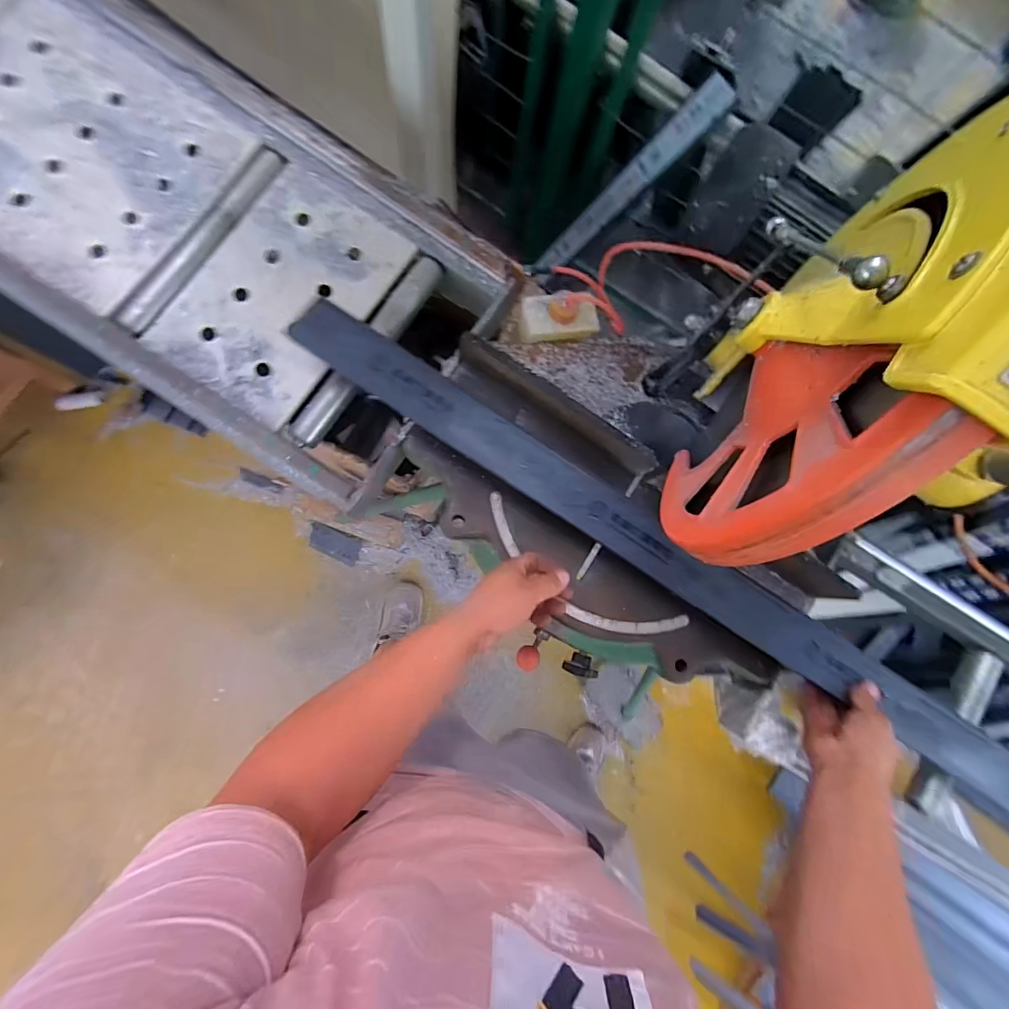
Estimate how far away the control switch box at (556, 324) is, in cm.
61.0
